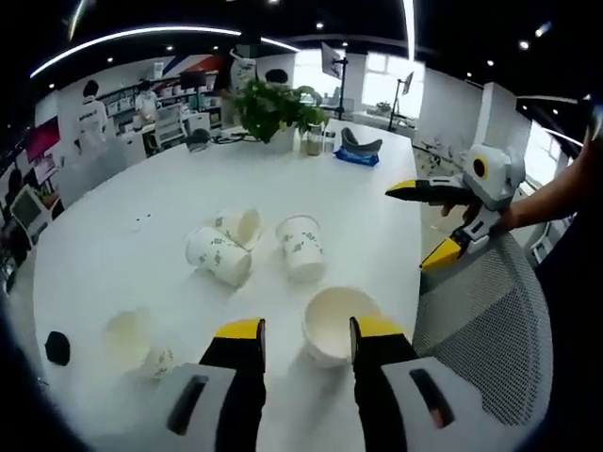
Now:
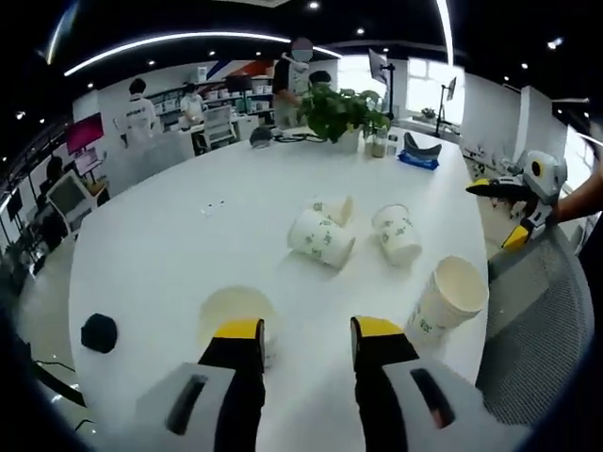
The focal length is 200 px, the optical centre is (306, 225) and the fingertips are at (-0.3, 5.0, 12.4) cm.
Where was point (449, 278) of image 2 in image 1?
[325, 310]
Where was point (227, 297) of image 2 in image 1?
[123, 321]
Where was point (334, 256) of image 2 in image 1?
[229, 274]
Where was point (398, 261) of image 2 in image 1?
[299, 278]
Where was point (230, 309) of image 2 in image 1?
[127, 333]
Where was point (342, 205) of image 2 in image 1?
[239, 220]
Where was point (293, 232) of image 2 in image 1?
[189, 251]
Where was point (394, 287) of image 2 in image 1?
[293, 305]
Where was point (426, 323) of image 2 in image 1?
[310, 354]
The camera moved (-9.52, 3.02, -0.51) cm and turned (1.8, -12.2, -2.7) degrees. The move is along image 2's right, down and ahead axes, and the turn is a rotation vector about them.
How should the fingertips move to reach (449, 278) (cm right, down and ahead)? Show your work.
In image 1: (325, 310)
Lens distortion: too large to triangulate
Estimated depth ≈ 17.3 cm
Right of the camera ≈ 15.9 cm
Down from the camera ≈ 5.8 cm
From the fingertips = (right, down, depth) − fingertips = (15.9, 5.8, 17.3) − (-0.3, 5.0, 12.4) = (16.2, 0.8, 4.9) cm
Would the fingertips close on that exact spot? no
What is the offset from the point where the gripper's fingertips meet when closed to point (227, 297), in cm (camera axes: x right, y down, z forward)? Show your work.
In image 1: (123, 321)
Lens distortion: too large to triangulate
Estimated depth ≈ 16.2 cm
Right of the camera ≈ -7.1 cm
Down from the camera ≈ 6.4 cm
From the fingertips = (right, down, depth) − fingertips = (-7.1, 6.4, 16.2) − (-0.3, 5.0, 12.4) = (-6.8, 1.4, 3.8) cm
Would the fingertips close on that exact spot? no
